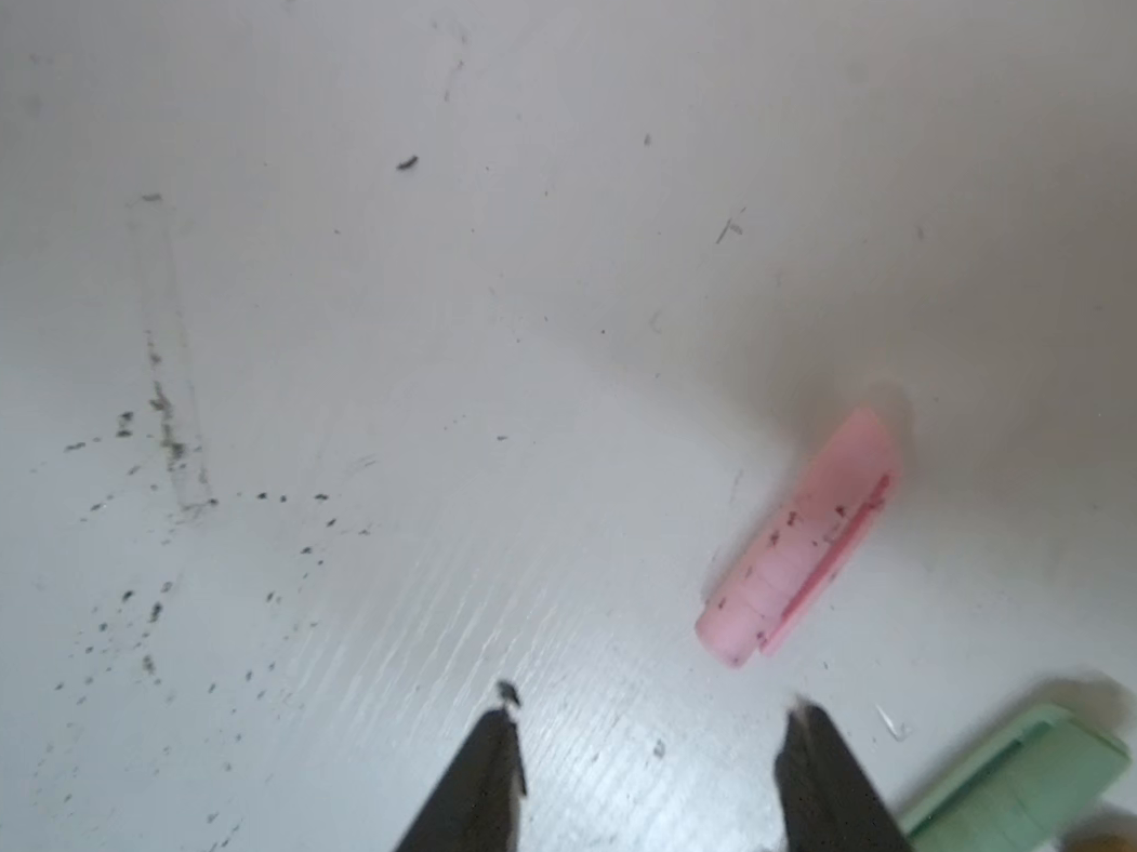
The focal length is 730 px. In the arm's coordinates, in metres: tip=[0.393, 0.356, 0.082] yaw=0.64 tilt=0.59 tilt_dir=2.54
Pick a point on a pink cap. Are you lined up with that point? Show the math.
Pink cap: at (789, 564)
Where the gripper would land: (708, 611)
Error right in the picture ~ 0.017 m
Error up in the picture ~ 0.010 m
Picture right, in the arm's axes = (cos(yaw), sin(yaw)) = (cos(0.64), sin(0.64)) = (0.802, 0.597)
Picture up, in the arm's axes = (-sin(yaw), cos(yaw)) = (-0.597, 0.802)
Move = error right * picture right + error up * picture up = 0.017 * (0.802, 0.597) + 0.010 * (-0.597, 0.802) = (0.008, 0.018) m
Goal = tip + move = (0.393, 0.356) + (0.008, 0.018) = (0.401, 0.374) m
Length of the move = sqrt(0.008**2 + 0.018**2) = 0.01970 m
Lined up (within 0.02 m)? 0.01970 < 0.02, so yes
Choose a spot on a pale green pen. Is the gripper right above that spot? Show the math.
Pale green pen: at (1041, 772)
Where the gripper would land: (708, 611)
Error right in the picture ~ 0.064 m
Error up in the picture ~ -0.026 m
Picture right, in the arm's axes = (cos(yaw), sin(yaw)) = (cos(0.64), sin(0.64)) = (0.802, 0.597)
Picture up, in the arm's axes = (-sin(yaw), cos(yaw)) = (-0.597, 0.802)
Move = error right * picture right + error up * picture up = 0.064 * (0.802, 0.597) + (-0.026) * (-0.597, 0.802) = (0.067, 0.017) m
Goal = tip + move = (0.393, 0.356) + (0.067, 0.017) = (0.460, 0.373) m
Length of the move = sqrt(0.067**2 + 0.017**2) = 0.069 m
Lined up (within 0.02 m)? 0.069 >= 0.02, so no
